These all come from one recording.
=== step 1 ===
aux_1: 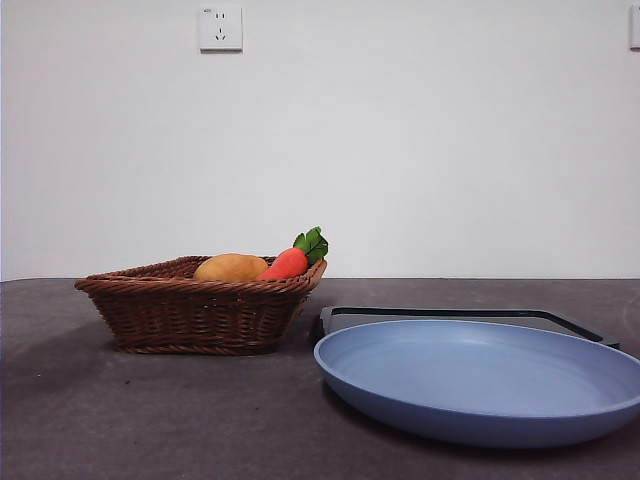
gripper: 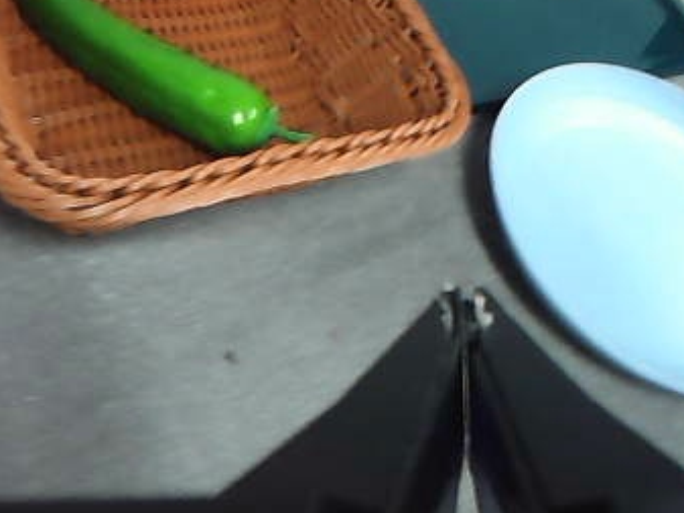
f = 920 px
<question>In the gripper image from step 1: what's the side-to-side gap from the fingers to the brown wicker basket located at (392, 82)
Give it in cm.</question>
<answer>3.3 centimeters to the left or so.</answer>
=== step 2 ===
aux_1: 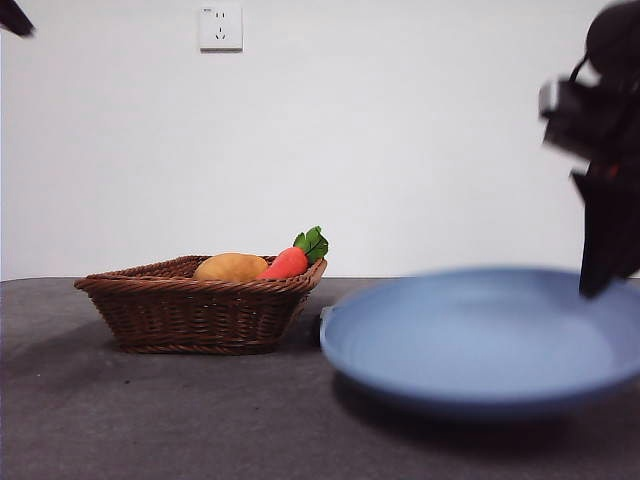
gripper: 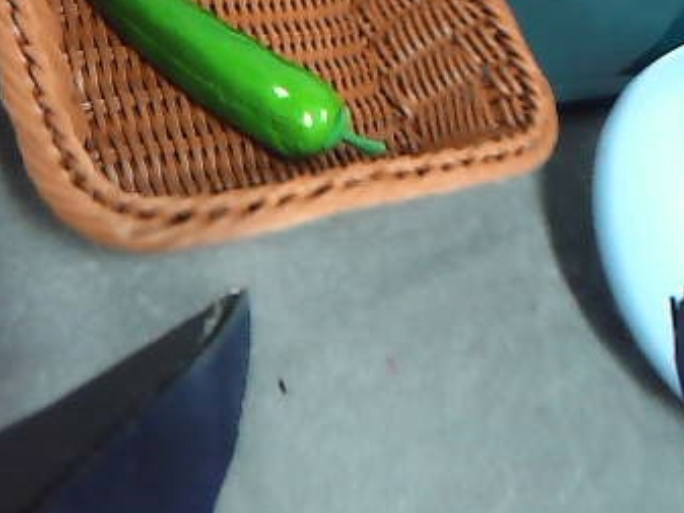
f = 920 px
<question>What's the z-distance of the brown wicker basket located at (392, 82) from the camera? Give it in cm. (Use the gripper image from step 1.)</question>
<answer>That's 41.6 centimeters.</answer>
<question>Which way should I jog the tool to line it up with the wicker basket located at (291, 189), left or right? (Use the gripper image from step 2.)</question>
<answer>The wicker basket located at (291, 189)? left.</answer>
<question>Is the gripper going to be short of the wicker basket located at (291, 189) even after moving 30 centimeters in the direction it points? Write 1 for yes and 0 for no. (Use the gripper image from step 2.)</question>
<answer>0</answer>
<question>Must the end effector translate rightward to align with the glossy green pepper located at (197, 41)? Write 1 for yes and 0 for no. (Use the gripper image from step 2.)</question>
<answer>0</answer>
